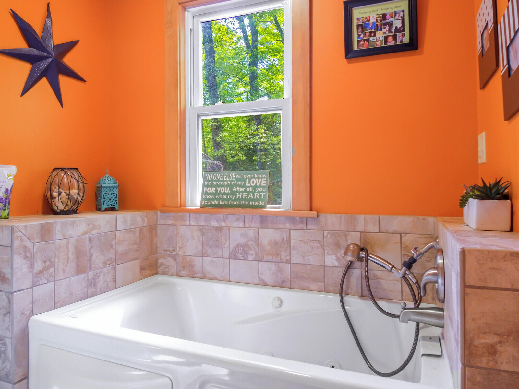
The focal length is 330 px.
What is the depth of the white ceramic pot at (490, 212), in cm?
96.1
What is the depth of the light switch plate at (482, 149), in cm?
129.0
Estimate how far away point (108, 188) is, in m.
1.903
